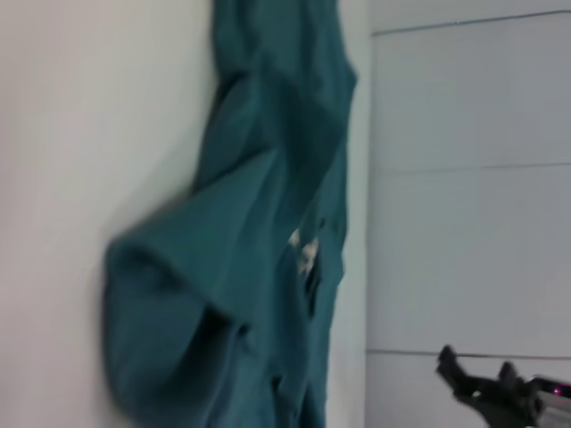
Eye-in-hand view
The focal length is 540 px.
What depth does the camera see the surface at (386,308) at? (in cm)
About 102.5 cm.
Depth to the surface at (523,53), please. (in cm)
About 120.1 cm.
how far away is the surface at (308,46) from the camera in this shot
(in cm)
About 55.8 cm.
How far into the scene is the surface at (202,262), counting from the camera? (in cm)
About 24.5 cm.
